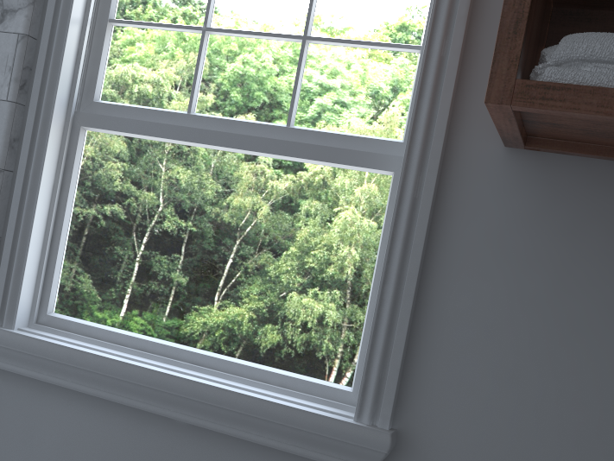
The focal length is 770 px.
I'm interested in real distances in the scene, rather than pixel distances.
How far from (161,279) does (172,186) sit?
174 cm

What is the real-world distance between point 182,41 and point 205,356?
44.9 feet

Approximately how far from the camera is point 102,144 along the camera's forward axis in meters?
14.0

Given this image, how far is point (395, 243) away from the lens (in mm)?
1509

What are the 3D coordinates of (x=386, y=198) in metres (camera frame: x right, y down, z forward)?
(1.46, -0.59, 14.12)

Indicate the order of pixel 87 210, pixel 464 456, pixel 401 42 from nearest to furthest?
pixel 464 456 → pixel 87 210 → pixel 401 42

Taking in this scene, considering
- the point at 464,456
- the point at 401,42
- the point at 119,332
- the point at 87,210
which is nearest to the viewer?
the point at 464,456

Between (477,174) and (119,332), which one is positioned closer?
(477,174)

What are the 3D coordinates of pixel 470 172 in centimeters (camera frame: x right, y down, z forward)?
(32, -11, 149)

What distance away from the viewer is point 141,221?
1393cm

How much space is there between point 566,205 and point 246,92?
13524mm

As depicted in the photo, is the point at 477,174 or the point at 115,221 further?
the point at 115,221

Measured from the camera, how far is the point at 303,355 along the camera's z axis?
13630 millimetres

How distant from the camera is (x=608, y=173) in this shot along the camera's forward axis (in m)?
1.41

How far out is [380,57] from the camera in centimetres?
1472

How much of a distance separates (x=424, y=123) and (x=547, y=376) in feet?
1.75

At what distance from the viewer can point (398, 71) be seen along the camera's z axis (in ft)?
48.0

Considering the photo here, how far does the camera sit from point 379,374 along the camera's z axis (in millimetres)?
1492

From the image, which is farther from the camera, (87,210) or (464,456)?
(87,210)

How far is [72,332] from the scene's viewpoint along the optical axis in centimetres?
181

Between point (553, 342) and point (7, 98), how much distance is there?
134cm

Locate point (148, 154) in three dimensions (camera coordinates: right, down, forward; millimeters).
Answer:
(-2936, -1392, 14163)

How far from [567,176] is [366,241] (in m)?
12.6
